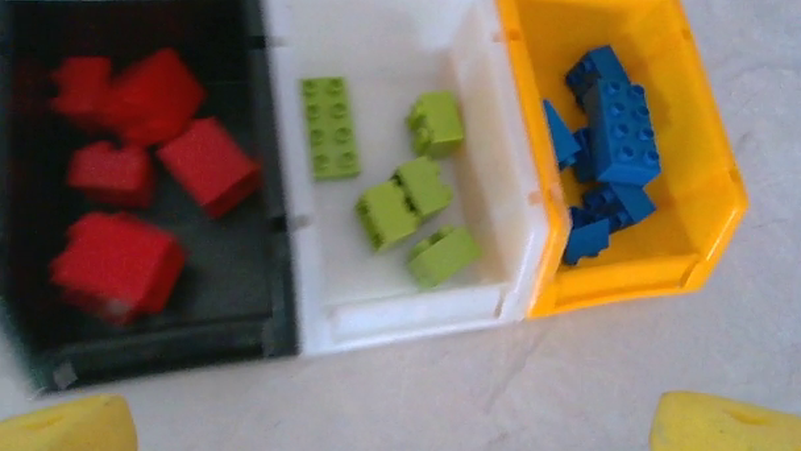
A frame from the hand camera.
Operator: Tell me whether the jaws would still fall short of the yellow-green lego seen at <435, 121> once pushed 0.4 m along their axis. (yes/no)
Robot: no
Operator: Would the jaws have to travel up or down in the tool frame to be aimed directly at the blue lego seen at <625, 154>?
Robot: You'd move down.
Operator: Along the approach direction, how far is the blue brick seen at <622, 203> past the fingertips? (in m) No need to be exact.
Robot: It's 0.22 m.
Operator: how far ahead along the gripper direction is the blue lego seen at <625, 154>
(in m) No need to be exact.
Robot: Approx. 0.22 m.
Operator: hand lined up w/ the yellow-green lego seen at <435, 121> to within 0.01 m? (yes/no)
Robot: no
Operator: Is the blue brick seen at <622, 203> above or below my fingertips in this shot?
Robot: The blue brick seen at <622, 203> appears above the fingertips in the shot.
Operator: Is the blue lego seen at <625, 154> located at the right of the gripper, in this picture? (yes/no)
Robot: yes
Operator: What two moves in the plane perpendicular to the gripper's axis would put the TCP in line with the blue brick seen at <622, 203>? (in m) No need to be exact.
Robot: You'd move 0.14 m right and 0.05 m down.
